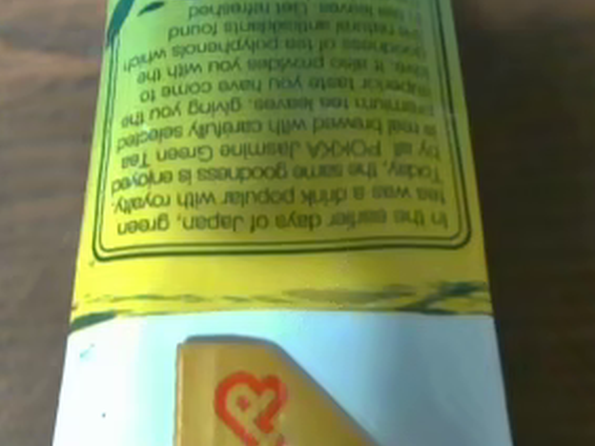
Query: How far does the surface at (57, 87) lie from the point of view of this shot?
Result: 13.5 cm
Query: Need the closer of the surface at (194, 36) and the surface at (575, 352) to the camera.
Result: the surface at (194, 36)
Query: Is it the surface at (322, 108) or the surface at (40, 282) that's farther from the camera?
Result: the surface at (40, 282)
Query: At what distance from the camera does the surface at (511, 230) appear?
Result: 12.0 cm
Query: Give me the range from the camera to the surface at (564, 394).
Result: 11.0 cm
Query: I need the actual distance from the surface at (322, 108) to the surface at (511, 230), not the on-screen one.
Result: 5.9 cm
Query: The surface at (564, 394) to the surface at (194, 36), how far?
Result: 7.9 cm
